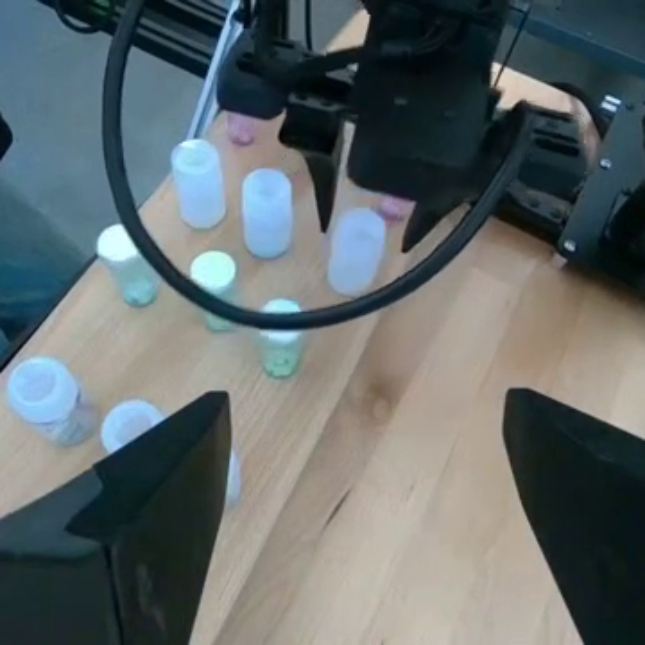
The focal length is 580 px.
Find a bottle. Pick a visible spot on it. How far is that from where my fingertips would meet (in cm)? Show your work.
Where the fingertips would meet: pixel (387, 419), depth ≈ 10.9 cm
Bottle: pixel (49, 404), depth ≈ 30.5 cm
Ahead = object depth − fingertip depth = 30.5 − 10.9 = 19.6 cm
Right of the fingertips ≈ -16.2 cm
Down from the fingertips ≈ 2.6 cm
Total distance = √(ahead² + right² + down²) = √(19.6² + (-16.2)² + 2.6²) = 25.6 cm
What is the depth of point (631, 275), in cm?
46.8
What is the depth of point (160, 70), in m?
1.789
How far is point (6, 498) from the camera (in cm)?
33.4
